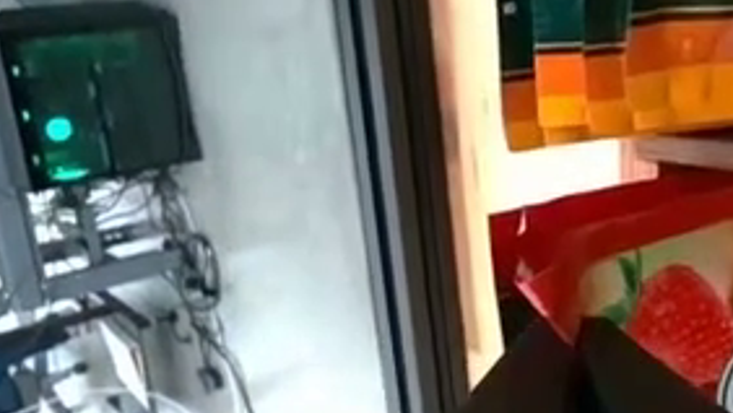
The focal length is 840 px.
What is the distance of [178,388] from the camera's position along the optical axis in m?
2.990

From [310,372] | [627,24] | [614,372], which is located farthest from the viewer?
[310,372]

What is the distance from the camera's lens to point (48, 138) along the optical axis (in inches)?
96.06

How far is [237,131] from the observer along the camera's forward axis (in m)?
2.359

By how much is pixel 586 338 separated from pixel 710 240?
0.025m

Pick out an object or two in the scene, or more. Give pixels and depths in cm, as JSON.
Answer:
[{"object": "red strawberry sachet", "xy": [703, 325], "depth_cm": 10.7}]

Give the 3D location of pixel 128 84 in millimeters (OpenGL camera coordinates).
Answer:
(-649, 341, -2486)

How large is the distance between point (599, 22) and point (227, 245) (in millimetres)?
2516

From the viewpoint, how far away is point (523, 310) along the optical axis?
10.6 cm

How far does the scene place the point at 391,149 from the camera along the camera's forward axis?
0.822 feet

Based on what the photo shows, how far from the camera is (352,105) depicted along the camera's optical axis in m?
0.258

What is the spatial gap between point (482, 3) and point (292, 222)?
6.570ft

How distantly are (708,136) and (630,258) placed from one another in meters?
0.024

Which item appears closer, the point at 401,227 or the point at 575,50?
the point at 575,50

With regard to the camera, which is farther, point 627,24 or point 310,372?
point 310,372

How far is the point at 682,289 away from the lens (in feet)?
0.346

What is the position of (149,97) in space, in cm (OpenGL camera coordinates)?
(-59.9, 30.8, -250.9)

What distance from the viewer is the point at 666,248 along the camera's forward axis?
4.09 inches
